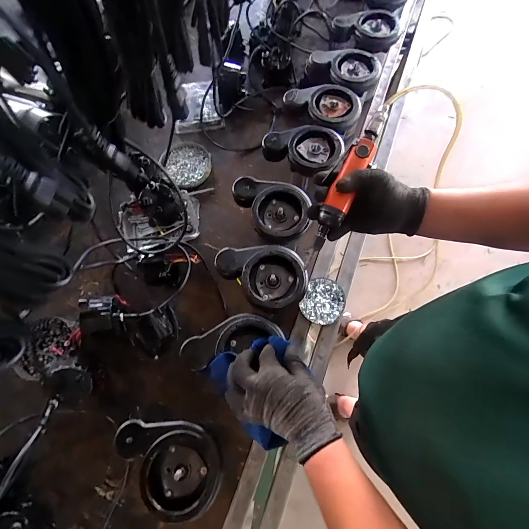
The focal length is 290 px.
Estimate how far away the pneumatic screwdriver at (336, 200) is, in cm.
44.3
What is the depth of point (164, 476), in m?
0.41
